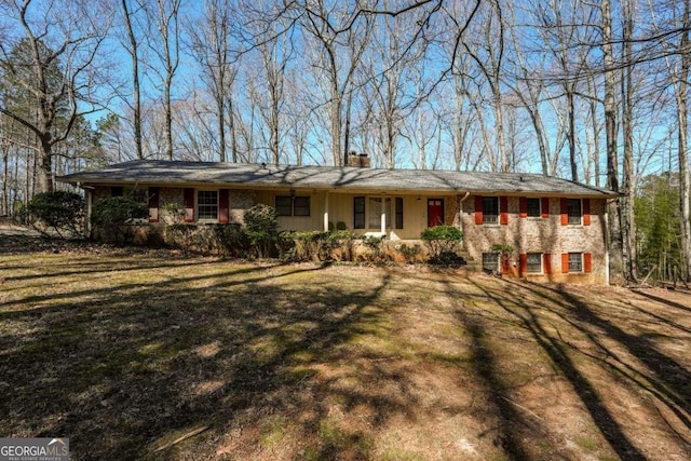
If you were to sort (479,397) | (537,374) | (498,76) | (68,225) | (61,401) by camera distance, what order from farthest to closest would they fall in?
1. (68,225)
2. (498,76)
3. (537,374)
4. (479,397)
5. (61,401)

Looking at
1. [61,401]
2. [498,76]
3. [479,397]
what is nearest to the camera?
[61,401]

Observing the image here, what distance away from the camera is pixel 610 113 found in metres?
12.8

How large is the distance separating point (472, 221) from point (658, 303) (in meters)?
6.19

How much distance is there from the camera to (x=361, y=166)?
17594 millimetres

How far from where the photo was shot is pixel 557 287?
1160 centimetres

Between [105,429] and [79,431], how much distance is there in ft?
0.56

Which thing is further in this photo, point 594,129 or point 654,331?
point 594,129

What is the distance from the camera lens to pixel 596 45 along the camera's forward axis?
165 inches

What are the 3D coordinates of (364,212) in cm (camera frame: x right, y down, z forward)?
(80, -78, 1441)

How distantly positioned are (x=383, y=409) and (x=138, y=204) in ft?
35.7

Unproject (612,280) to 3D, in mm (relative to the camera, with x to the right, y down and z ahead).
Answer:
(10717, 1992, 13594)

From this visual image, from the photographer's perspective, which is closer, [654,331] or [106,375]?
[106,375]

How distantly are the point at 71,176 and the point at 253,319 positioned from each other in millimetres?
9702

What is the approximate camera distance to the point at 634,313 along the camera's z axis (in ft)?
27.7

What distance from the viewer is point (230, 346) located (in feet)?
13.7

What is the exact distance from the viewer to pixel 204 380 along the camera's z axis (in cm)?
338

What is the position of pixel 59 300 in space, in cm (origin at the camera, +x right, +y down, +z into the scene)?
(-442, 109, 524)

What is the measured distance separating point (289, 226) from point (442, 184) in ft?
21.4

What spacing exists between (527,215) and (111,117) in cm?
2758

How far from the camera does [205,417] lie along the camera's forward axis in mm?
2828

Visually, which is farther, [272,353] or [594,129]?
[594,129]

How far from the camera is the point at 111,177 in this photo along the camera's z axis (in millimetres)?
11242
